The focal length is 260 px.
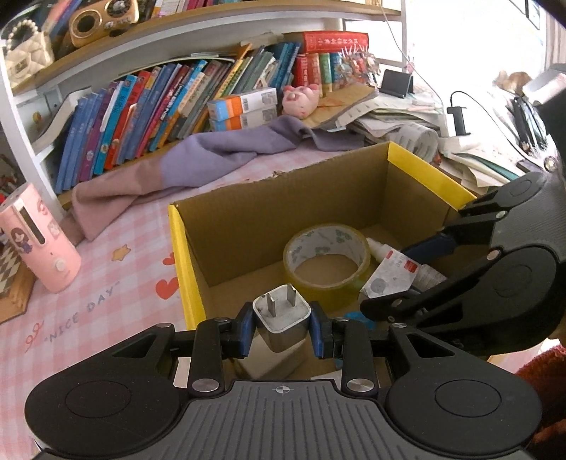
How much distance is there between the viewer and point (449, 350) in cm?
6.8

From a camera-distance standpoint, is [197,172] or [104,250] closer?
[104,250]

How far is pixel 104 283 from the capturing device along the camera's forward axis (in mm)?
312

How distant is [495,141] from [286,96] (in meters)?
0.49

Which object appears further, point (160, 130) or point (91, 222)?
point (160, 130)

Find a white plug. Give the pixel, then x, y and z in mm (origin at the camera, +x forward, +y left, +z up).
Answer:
[283,314], at (132, 1, -36)

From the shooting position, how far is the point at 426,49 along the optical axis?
2.721 ft

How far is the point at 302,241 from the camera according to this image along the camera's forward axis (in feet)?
0.94

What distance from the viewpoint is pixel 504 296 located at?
0.08 m

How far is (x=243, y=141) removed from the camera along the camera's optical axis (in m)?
0.50

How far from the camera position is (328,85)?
584 millimetres

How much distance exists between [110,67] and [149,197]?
1.485 feet

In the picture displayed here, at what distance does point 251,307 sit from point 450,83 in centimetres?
139.6

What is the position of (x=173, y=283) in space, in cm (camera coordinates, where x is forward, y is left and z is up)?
(30.4, 13.7, -4.8)

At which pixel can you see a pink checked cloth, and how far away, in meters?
[105, 282], 0.312 meters

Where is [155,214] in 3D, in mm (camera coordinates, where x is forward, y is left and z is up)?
(417, 223, 52)

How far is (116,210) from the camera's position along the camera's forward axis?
416 mm

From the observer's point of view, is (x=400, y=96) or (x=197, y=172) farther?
(x=400, y=96)

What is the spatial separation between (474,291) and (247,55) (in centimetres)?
64.5
